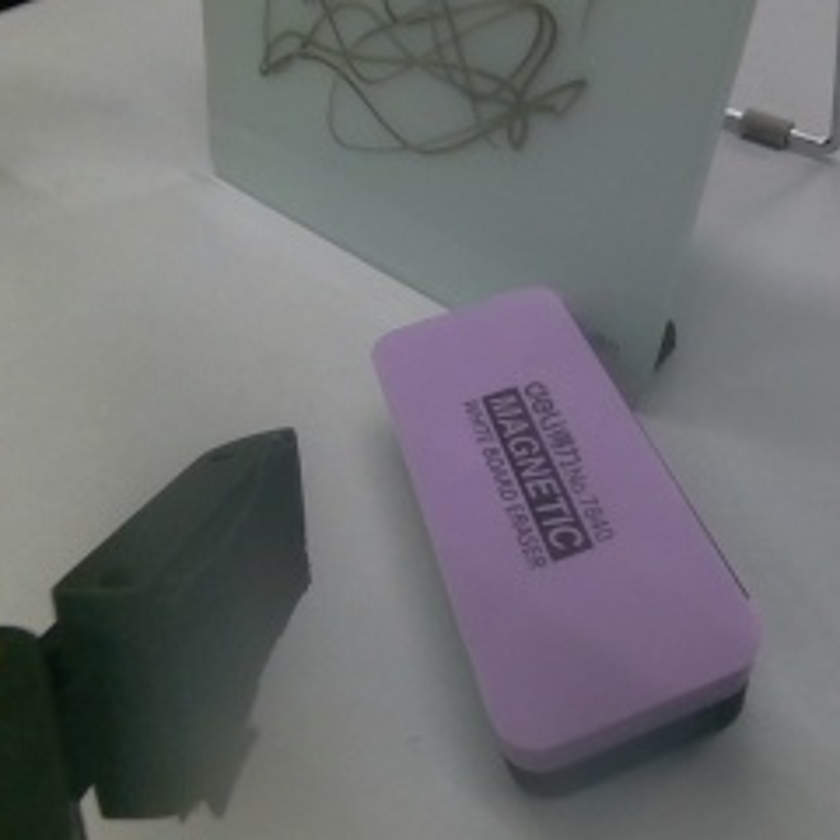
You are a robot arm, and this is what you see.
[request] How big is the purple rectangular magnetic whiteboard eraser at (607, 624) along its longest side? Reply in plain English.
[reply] Taking its longest dimension, the purple rectangular magnetic whiteboard eraser at (607, 624) measures about 10.9 centimeters.
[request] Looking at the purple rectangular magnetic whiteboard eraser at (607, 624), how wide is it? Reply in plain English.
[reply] The true width of the purple rectangular magnetic whiteboard eraser at (607, 624) is 4.9 centimeters.
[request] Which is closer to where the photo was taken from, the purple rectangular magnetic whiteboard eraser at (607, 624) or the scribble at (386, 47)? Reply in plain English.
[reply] Looking at the purple rectangular magnetic whiteboard eraser at (607, 624) and the scribble at (386, 47), what sits nearer the lens is the purple rectangular magnetic whiteboard eraser.
